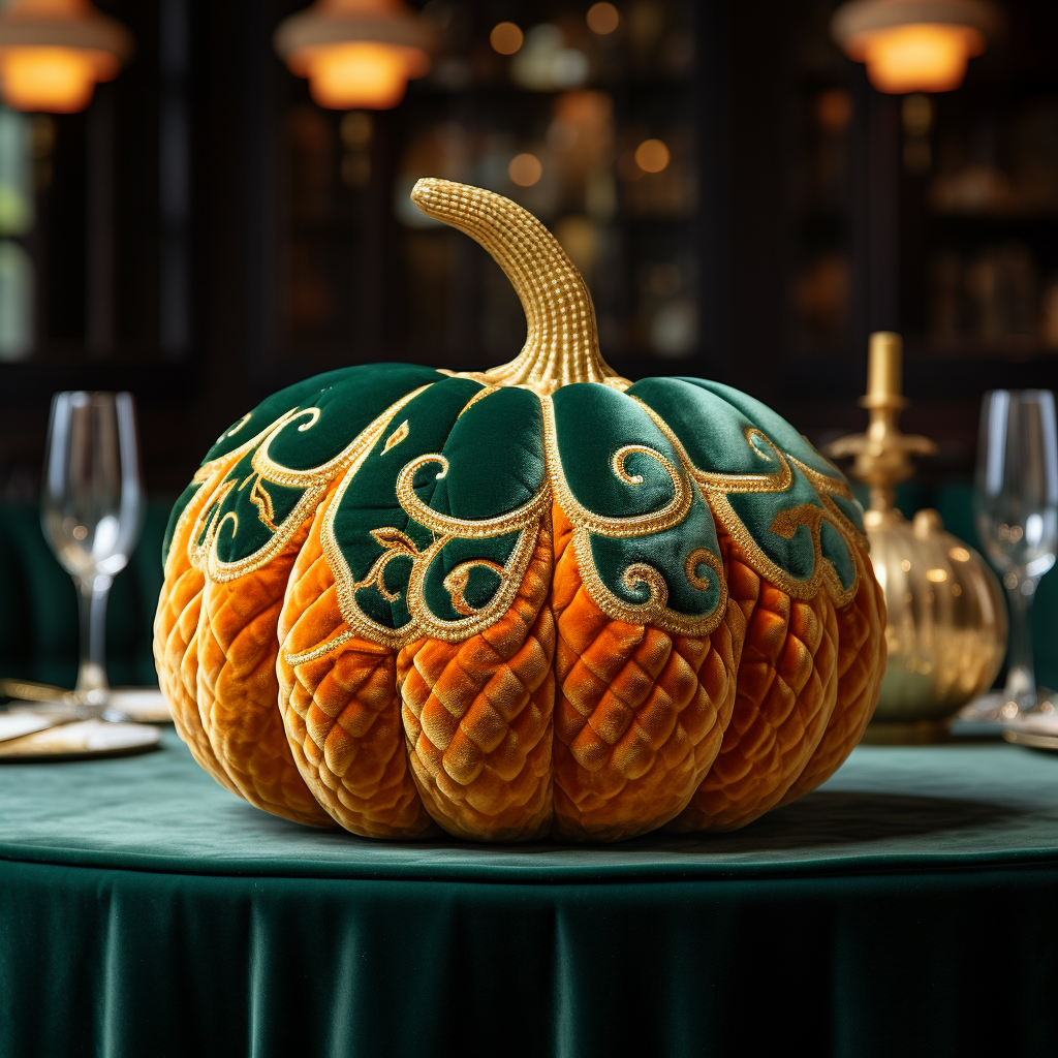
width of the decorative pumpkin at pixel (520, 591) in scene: 1.2ft
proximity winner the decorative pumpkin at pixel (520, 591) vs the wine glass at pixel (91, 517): the decorative pumpkin
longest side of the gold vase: 0.9ft
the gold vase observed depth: 4.6ft
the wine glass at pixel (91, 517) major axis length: 0.8ft
